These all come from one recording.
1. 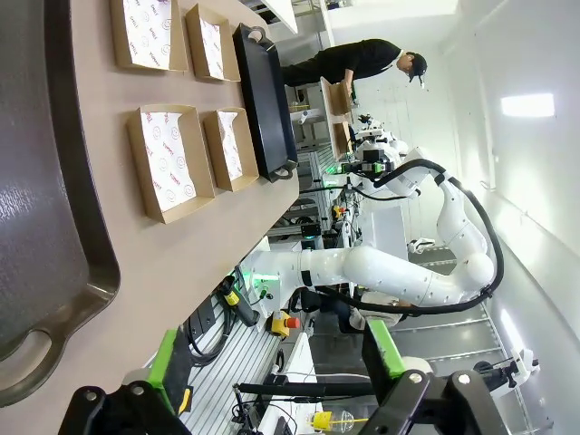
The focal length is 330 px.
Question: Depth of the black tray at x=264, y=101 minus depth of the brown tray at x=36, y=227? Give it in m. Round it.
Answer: Close to 0.61 m.

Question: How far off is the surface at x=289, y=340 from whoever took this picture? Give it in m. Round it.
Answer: 1.20 m.

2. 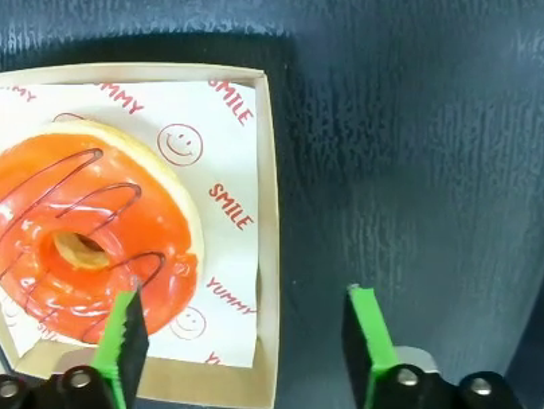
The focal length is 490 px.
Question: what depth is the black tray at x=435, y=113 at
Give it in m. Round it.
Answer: The black tray at x=435, y=113 sits about 0.17 m away.

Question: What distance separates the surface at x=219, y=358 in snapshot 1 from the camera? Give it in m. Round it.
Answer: Roughly 0.77 m from the viewpoint.

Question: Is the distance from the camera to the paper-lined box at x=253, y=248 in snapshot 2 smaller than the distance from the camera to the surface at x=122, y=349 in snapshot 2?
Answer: No.

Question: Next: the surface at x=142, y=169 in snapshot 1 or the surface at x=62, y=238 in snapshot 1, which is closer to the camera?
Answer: It's the surface at x=62, y=238 in snapshot 1.

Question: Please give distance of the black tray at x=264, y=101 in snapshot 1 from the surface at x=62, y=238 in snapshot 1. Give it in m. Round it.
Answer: I'd say 0.69 m.

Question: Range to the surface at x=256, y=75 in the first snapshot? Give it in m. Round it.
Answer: Depth: 0.80 m.

